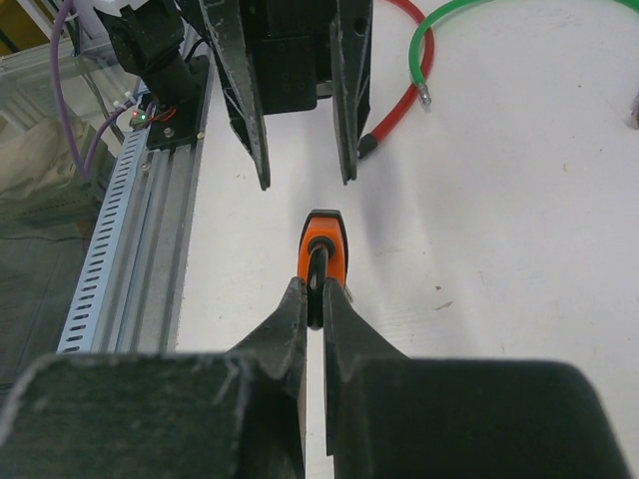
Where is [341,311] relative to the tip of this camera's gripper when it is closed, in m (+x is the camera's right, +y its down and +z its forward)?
(0.007, 0.001, -0.043)

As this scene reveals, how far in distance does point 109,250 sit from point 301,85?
30.2cm

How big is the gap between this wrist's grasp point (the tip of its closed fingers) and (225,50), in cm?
14.0

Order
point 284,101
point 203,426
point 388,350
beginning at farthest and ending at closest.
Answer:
point 284,101, point 388,350, point 203,426

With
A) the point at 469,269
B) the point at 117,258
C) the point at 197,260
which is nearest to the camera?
the point at 469,269

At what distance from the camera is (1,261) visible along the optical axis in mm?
1530

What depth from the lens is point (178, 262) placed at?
0.396 meters

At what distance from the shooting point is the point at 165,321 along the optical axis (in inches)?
14.17

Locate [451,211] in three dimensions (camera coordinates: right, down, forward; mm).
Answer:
(120, -29, 357)

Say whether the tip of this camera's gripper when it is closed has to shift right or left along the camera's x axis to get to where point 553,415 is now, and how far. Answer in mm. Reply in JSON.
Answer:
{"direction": "right", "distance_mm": 20}

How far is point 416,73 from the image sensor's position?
0.445m

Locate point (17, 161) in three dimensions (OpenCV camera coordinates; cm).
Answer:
(-68.0, -18.2, 86.1)

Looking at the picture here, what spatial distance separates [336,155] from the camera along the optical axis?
429 millimetres

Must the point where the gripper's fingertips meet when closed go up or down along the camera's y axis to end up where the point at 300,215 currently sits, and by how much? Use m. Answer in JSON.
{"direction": "up", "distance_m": 0.045}

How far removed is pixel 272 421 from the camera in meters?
0.051

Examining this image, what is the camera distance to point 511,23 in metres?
0.493

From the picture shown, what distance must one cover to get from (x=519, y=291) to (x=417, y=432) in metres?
0.310

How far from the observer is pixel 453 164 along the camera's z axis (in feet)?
1.268

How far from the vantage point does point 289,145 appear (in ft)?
1.491

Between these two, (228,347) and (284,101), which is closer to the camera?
(284,101)

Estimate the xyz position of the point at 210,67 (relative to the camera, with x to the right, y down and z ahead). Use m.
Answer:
(-0.171, -0.270, 0.595)

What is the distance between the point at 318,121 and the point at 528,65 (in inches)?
9.87

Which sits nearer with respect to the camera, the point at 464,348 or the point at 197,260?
the point at 464,348

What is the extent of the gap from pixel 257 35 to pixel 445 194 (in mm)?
223

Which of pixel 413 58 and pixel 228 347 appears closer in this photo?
pixel 228 347

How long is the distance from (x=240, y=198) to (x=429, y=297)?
22.8 cm

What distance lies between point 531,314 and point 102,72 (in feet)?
2.825
